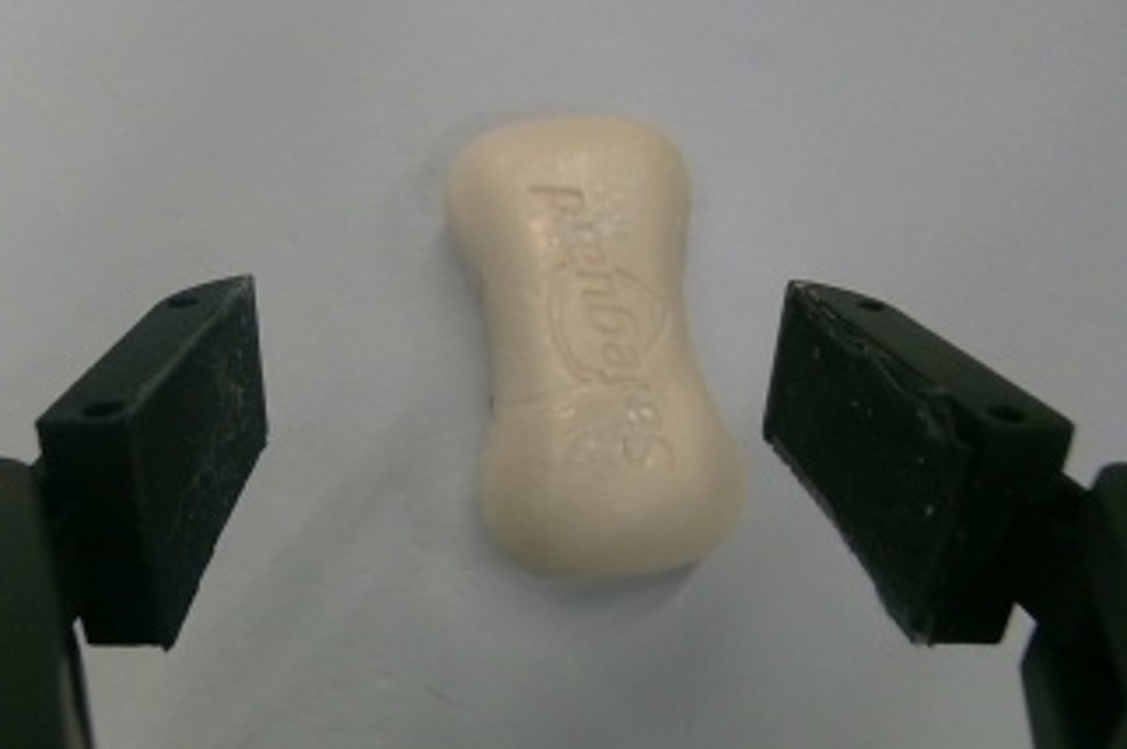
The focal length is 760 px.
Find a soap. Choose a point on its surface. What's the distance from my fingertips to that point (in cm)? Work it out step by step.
Where the fingertips would meet: pixel (502, 314), depth ≈ 10.8 cm
Soap: pixel (610, 477), depth ≈ 13.8 cm
Forward = object depth - fingertip depth = 13.8 - 10.8 = 3.0 cm
Right of the fingertips ≈ 2.1 cm
Down from the fingertips ≈ 2.8 cm
Straight-line distance = √(forward² + right² + down²) = √(3.0² + 2.1² + 2.8²) = 4.6 cm
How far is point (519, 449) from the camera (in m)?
0.144
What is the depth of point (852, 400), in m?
0.090
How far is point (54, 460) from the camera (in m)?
0.072
